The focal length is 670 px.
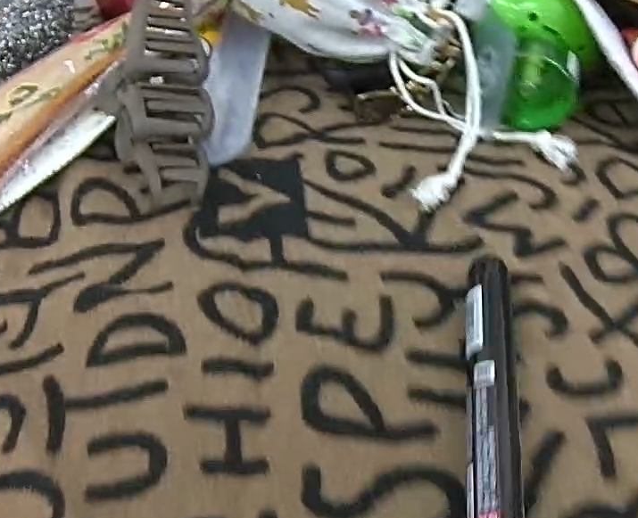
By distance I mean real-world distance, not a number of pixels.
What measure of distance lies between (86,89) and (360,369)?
20.5 centimetres

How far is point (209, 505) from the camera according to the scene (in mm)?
172

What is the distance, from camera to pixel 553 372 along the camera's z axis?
0.202 m

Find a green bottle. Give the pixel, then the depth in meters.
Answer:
[537,58], 0.299 meters

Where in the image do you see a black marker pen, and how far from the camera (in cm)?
[493, 432], 16.4 cm

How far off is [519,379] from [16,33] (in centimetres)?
33.3

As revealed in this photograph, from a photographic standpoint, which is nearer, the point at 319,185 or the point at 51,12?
the point at 319,185

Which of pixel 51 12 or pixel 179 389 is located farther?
pixel 51 12

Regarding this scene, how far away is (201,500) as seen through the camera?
17.3cm

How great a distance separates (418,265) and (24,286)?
0.151m

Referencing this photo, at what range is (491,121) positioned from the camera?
0.967 ft

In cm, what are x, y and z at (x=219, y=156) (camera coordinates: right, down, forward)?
(-4.3, -4.4, 28.3)

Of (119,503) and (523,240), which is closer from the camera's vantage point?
(119,503)

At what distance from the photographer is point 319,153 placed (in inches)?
11.55

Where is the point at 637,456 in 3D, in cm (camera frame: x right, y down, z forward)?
(9.5, 5.8, 17.8)

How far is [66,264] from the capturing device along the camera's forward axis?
0.247 metres

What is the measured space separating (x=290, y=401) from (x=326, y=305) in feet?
0.134

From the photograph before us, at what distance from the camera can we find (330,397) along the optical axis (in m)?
0.198

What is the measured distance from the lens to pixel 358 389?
200 mm

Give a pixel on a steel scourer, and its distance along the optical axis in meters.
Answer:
[33,18], 0.355 meters
